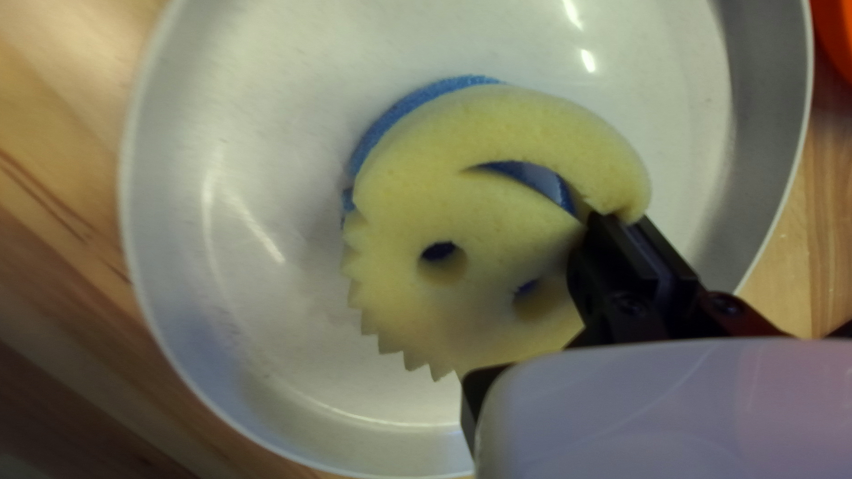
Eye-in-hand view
Using the plate located at column 293, row 355 as the anchor, which vertical direction in the image is the sponge? Answer up or down.
Answer:
up
Is the sponge too wide for the jaws at an opening of 0.1 metres?
Answer:
no
Keeping the sponge where it is, which way must the plate located at column 293, row 355 be moved to reach it, right or left?
Answer:
right
